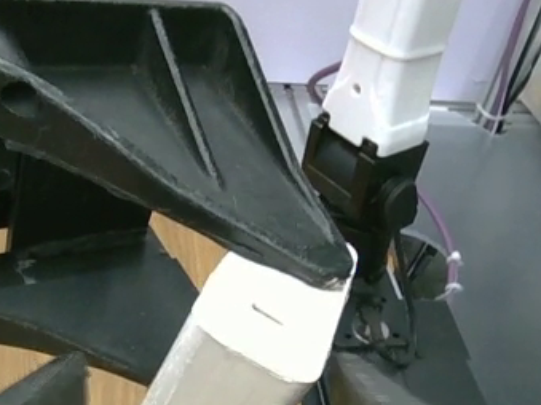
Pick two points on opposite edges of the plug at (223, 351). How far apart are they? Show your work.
True span ≈ 2.8 cm
Edge pixels: (180, 328), (304, 394)
Span in pixels = sqrt((304 - 180)^2 + (394 - 328)^2) = 140 px
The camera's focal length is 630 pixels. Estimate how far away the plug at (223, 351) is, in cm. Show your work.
Depth = focal length * true span / span in pixels = 630 * 2.8 / 140 = 12.6 cm
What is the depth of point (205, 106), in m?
0.16
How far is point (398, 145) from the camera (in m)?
0.43
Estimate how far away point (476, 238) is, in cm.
62.1
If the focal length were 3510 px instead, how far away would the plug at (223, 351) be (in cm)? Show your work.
Depth = focal length * true span / span in pixels = 3510 * 2.8 / 140 = 70.2 cm
